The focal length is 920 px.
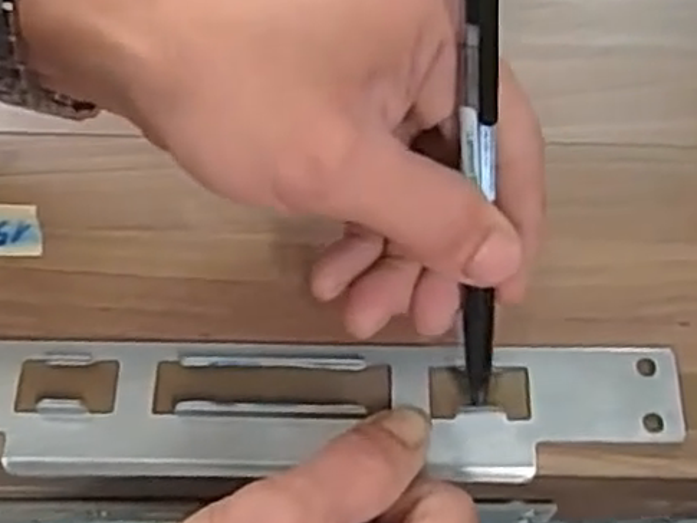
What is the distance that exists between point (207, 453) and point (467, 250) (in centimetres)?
10.7

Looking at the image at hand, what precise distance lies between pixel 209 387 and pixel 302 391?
3.0cm

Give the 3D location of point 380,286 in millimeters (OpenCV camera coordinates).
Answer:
(9, 7, 273)

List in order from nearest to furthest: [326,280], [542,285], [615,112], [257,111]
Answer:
[257,111]
[326,280]
[542,285]
[615,112]

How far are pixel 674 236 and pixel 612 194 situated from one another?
0.025 m

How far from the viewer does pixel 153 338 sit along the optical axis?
0.304 m

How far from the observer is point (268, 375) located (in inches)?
11.58

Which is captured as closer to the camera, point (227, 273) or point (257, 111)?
point (257, 111)

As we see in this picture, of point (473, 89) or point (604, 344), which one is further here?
point (604, 344)

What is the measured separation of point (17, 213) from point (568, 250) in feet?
0.634

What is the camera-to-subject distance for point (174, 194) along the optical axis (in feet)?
1.074

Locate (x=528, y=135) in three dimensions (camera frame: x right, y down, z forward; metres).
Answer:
(0.048, -0.034, 0.244)

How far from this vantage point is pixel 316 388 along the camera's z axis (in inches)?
11.55

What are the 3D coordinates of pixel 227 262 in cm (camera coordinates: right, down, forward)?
(-4.2, 0.0, 31.6)

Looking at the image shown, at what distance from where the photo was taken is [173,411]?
29.0 cm

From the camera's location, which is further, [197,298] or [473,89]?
[197,298]

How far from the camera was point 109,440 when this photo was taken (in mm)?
288

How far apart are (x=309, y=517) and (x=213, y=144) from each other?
0.326 ft

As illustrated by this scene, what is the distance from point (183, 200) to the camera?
0.326 m

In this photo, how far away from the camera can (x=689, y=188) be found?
325 mm

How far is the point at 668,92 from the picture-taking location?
393mm

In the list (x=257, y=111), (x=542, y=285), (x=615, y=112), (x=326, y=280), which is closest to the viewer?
(x=257, y=111)

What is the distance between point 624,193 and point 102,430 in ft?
0.636
